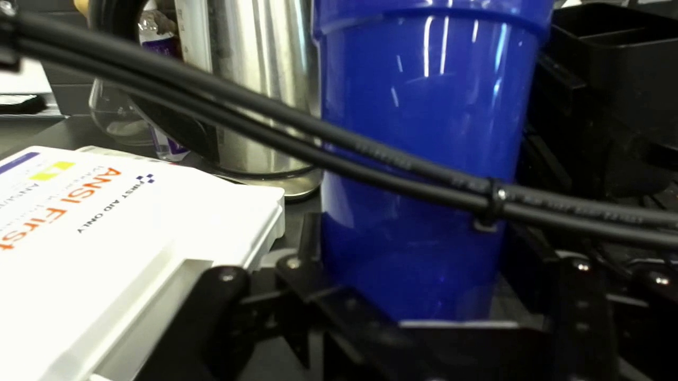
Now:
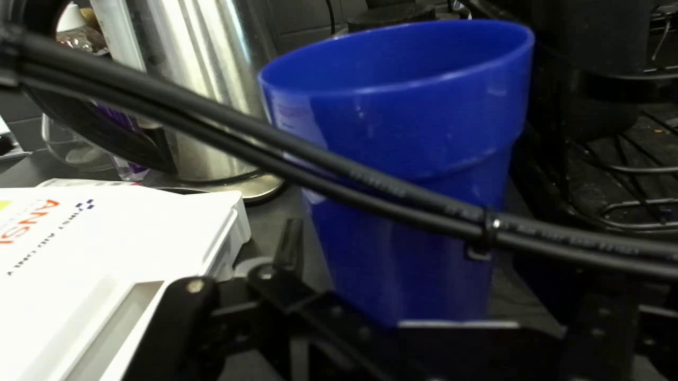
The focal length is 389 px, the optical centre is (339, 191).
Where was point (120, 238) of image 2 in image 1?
[178, 215]
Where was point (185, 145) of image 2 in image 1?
[230, 136]
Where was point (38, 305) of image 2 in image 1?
[106, 264]
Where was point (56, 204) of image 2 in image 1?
[118, 173]
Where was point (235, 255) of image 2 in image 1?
[269, 248]
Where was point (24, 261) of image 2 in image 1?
[92, 222]
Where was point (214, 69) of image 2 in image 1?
[273, 71]
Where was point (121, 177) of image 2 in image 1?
[158, 154]
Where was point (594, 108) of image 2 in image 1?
[632, 168]
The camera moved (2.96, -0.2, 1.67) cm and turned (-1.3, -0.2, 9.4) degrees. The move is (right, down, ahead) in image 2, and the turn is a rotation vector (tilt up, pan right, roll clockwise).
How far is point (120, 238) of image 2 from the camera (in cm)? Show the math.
Match in image 1: (178, 215)
Lens distortion: small
Corrected for the turn = (178, 215) rotated by (1.3, 0.2, -9.4) degrees = (185, 232)
Shift in x = 185 - 120 = 65 px
Pixels from centre = 185 - 339 = -154 px
Depth = (focal length * move right - pixels from centre * move ahead) / shift = (389 * 2.96 - (-154) * 1.67) / 65 = (1151.44 - (-257.18)) / 65 = 1408.62 / 65 = 21.7 cm
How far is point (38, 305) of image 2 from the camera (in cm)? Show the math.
Match in image 1: (106, 264)
Lens distortion: small
Corrected for the turn = (106, 264) rotated by (1.3, 0.2, -9.4) degrees = (123, 291)
Shift in x = 123 - 38 = 85 px
Pixels from centre = 123 - 339 = -216 px
Depth = (focal length * move right - pixels from centre * move ahead) / shift = (389 * 2.96 - (-216) * 1.67) / 85 = (1151.44 - (-360.72)) / 85 = 1512.16 / 85 = 17.8 cm
